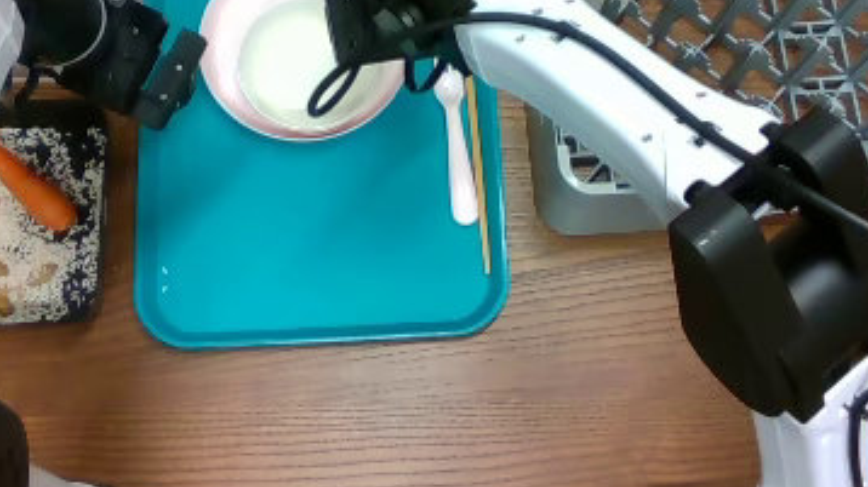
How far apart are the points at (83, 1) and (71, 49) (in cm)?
3.0
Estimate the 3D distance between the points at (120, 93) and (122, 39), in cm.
3.4
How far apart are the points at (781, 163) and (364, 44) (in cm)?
35.2
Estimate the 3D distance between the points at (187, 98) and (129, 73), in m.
0.085
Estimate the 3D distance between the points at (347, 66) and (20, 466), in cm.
37.4
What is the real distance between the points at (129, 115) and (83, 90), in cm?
3.2
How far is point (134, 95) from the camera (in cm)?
68.3
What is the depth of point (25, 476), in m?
0.492
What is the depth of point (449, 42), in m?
0.621
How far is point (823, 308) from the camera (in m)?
0.501
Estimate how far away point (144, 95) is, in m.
0.691
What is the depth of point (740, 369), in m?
0.514
